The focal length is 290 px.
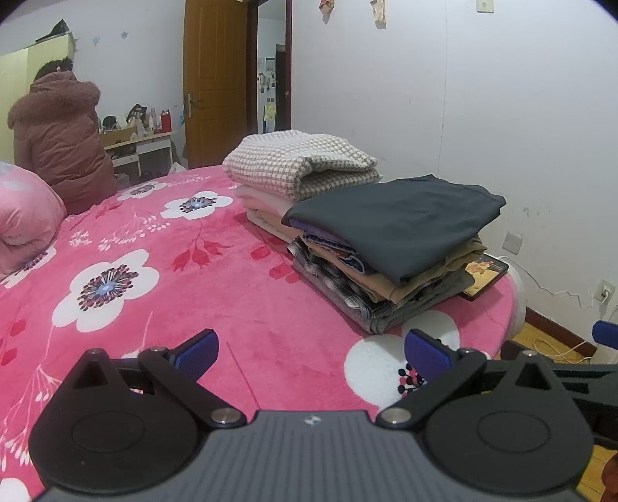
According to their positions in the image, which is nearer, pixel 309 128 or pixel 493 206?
pixel 493 206

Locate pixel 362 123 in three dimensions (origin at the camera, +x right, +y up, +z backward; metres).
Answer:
(0.295, 0.806, -1.505)

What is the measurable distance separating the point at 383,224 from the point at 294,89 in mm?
1982

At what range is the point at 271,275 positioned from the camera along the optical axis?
0.505 metres

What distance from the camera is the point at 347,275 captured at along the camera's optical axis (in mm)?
394

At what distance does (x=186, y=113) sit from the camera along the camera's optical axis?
200.8 cm

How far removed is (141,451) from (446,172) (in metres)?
1.441

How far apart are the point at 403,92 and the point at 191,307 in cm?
139.2

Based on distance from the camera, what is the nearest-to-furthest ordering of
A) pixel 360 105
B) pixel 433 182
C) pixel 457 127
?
pixel 433 182
pixel 457 127
pixel 360 105

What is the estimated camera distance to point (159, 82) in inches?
75.24

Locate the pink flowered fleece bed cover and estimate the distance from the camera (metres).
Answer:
(162, 247), 0.588 metres

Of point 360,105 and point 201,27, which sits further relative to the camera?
point 201,27

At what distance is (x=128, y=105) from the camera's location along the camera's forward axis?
1834mm

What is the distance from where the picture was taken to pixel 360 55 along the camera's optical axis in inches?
51.73

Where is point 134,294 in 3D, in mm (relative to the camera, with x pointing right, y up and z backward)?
(-314, -56, -439)

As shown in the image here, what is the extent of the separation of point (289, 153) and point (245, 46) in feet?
9.007

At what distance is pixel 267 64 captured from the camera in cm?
262.7

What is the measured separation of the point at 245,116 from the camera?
2606 millimetres
